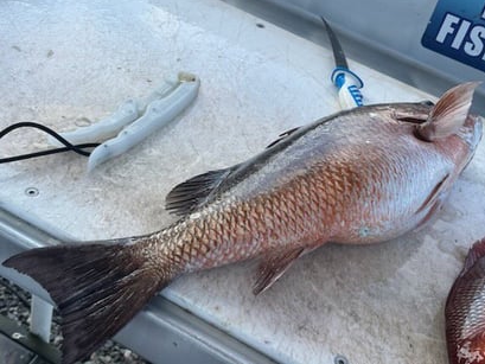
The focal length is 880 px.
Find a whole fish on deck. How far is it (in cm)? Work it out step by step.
Location: (270, 211)
Edge pixels: (53, 297), (480, 126)
Apparent span = sqrt((480 - 53)^2 + (297 - 126)^2) = 460 px
Actual span: about 54.0 cm
Depth = focal length * actual span / apparent span = 880 * 54.0 / 460 = 103.3 cm
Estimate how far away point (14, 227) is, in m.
1.008
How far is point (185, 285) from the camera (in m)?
0.998
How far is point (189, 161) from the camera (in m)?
1.143
